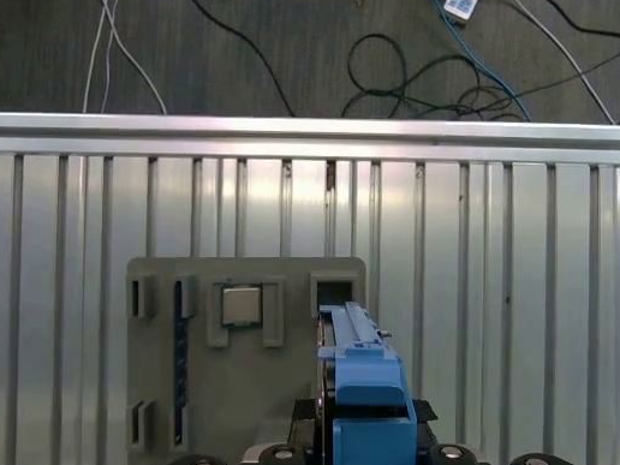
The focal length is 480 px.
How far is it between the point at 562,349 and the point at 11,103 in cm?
144.4

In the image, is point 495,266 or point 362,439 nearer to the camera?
point 362,439

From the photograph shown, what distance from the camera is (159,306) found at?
1.370ft

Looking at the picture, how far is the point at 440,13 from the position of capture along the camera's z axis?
4.223 feet

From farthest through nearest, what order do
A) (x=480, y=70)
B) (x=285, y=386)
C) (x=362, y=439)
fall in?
(x=480, y=70) > (x=285, y=386) > (x=362, y=439)

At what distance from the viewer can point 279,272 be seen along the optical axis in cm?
41.6

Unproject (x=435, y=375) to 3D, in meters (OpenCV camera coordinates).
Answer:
(0.112, 0.128, 0.420)

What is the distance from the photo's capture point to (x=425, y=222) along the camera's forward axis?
426mm

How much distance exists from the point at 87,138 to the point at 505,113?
1.14 meters

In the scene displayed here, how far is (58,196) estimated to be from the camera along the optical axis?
43.3 cm

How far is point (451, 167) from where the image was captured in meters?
0.43

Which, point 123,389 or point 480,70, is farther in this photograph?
point 480,70

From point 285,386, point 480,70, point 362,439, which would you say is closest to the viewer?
point 362,439

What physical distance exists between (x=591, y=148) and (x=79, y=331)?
0.49 meters

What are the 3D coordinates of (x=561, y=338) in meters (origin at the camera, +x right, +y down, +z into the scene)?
(0.227, 0.096, 0.419)

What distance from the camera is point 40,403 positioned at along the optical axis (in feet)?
1.40

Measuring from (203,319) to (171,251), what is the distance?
0.220 ft

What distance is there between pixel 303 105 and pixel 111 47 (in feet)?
1.79

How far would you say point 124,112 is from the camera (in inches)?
51.47

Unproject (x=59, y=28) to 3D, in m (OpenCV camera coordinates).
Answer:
(-0.682, -0.557, 1.319)

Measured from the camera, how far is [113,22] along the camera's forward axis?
131.4cm

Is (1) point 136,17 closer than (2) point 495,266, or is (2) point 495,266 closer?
(2) point 495,266

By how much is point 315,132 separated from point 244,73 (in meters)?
0.95
